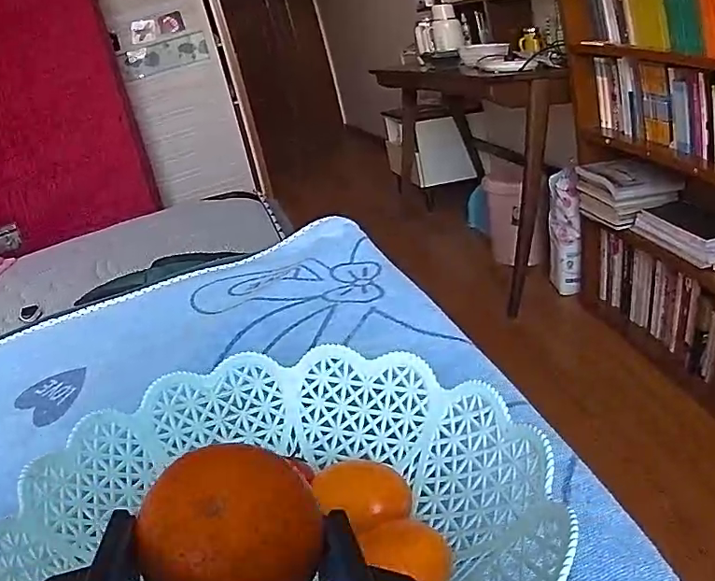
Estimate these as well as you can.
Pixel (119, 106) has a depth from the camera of two hundred seventy centimetres.
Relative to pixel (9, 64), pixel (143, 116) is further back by fifty-seven centimetres.
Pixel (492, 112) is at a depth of two hundred sixty-one centimetres.
